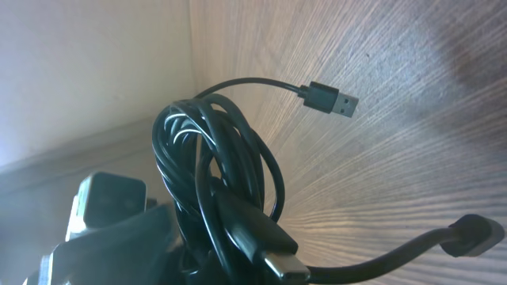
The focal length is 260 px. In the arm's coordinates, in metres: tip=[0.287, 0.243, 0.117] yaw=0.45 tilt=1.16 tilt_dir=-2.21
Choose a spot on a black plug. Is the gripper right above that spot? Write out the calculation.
Black plug: at (481, 232)
Spot straight below the gripper: (475, 128)
Offset right in the image ≈ 0.038 m
Offset up in the image ≈ -0.037 m
Image right, in the arm's axes = (cos(yaw), sin(yaw)) = (cos(0.45), sin(0.45)) = (0.900, 0.435)
Image up, in the arm's axes = (-sin(yaw), cos(yaw)) = (-0.435, 0.900)
Move = offset right × image right + offset up × image up = 0.038 × (0.900, 0.435) + (-0.037) × (-0.435, 0.900) = (0.050, -0.017) m
Target = tip + move = (0.287, 0.243) + (0.050, -0.017) = (0.337, 0.226) m
Distance to move = √(0.050² + (-0.017)²) = 0.053 m
Lined up (within 0.02 m)? 0.053 ≥ 0.02, so no
